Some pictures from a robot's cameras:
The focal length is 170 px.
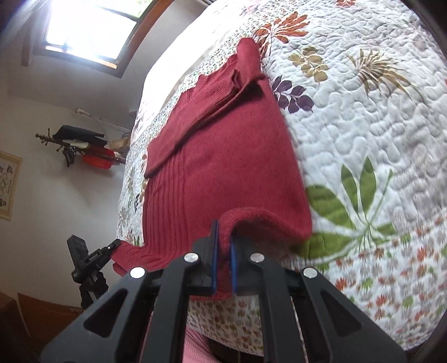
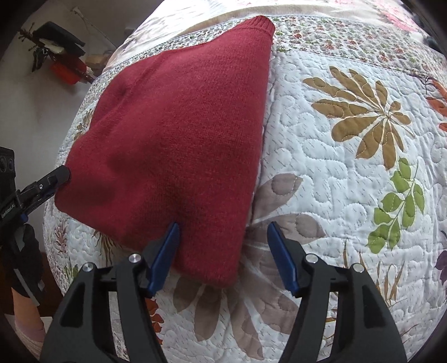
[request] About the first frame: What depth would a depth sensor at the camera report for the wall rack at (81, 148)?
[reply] It's roughly 1.582 meters from the lens.
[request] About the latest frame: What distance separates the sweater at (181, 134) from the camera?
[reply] Its depth is about 0.122 meters.
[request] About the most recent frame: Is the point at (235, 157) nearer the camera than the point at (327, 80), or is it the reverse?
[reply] It looks like the point at (235, 157) is nearer.
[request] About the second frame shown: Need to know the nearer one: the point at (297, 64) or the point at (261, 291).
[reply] It looks like the point at (261, 291) is nearer.
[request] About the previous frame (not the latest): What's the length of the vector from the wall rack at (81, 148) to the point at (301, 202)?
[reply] I'd say 2.403 meters.
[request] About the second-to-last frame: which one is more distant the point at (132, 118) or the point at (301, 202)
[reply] My answer is the point at (132, 118).
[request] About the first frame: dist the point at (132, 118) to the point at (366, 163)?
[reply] I get 2.971 meters.
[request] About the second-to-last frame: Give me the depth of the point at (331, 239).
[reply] It's roughly 0.141 meters from the lens.
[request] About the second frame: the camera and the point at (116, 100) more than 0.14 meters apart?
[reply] Yes.
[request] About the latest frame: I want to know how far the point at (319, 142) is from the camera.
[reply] Maybe 0.135 meters.
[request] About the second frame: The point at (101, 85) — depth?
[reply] Around 0.396 meters.
